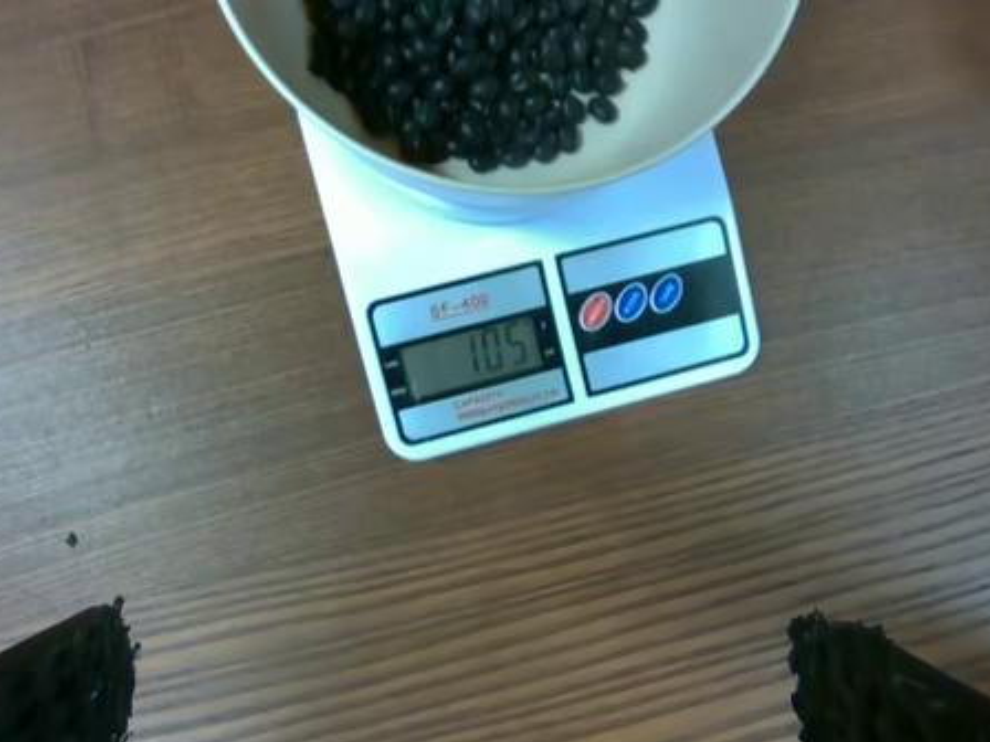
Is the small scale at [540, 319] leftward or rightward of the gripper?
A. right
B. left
A

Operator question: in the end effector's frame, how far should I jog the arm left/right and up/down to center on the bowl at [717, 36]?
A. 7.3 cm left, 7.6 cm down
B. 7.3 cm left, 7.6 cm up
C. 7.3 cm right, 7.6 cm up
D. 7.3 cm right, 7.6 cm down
C

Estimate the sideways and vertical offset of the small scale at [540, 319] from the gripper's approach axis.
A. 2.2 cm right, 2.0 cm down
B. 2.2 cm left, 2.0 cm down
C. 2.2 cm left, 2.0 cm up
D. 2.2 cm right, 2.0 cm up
A

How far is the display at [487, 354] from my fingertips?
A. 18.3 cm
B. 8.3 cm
A

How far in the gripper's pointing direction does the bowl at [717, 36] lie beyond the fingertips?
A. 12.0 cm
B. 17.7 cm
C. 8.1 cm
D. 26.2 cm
B

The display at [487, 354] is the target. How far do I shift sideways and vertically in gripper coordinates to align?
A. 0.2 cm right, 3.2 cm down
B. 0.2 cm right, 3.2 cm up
A

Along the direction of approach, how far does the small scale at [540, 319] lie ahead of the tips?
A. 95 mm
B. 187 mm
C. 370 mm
B

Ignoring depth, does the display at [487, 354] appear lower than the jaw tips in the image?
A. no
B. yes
A

